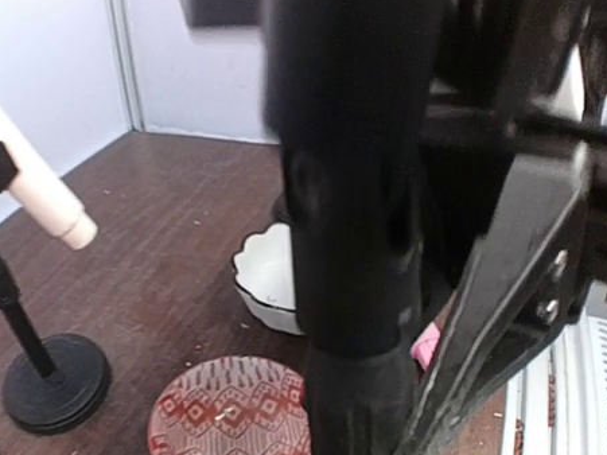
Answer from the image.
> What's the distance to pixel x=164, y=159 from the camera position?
Around 733 millimetres.
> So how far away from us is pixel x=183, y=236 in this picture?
545 millimetres, roughly.
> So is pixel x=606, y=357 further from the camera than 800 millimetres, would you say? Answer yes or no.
No.
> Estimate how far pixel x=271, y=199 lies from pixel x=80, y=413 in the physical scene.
It's about 375 millimetres.
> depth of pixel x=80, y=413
About 321 millimetres from the camera.
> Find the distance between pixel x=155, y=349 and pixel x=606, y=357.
Straight line: 439 millimetres.
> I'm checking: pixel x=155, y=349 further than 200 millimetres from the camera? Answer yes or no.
Yes.
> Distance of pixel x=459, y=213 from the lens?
Maybe 128 millimetres.
